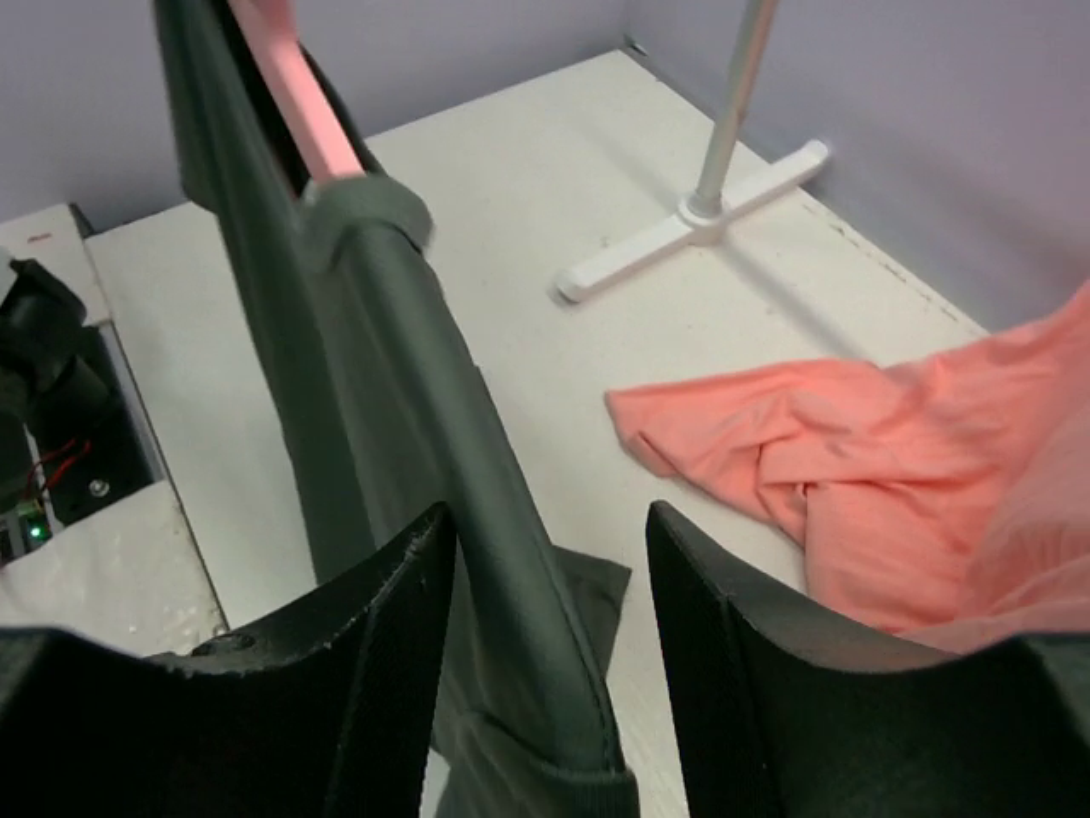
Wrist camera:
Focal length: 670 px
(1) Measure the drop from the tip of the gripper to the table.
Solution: around 13.6 inches
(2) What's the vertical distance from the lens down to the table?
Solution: around 18.9 inches
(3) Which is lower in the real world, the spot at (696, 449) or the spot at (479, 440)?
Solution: the spot at (696, 449)
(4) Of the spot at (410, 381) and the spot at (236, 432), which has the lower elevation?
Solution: the spot at (236, 432)
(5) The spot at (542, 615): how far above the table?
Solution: around 13.9 inches
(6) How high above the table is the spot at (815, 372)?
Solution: around 0.6 inches
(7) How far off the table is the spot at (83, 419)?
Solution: around 1.0 inches
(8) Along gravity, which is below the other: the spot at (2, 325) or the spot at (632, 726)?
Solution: the spot at (632, 726)
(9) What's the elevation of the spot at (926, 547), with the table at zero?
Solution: around 1.3 inches
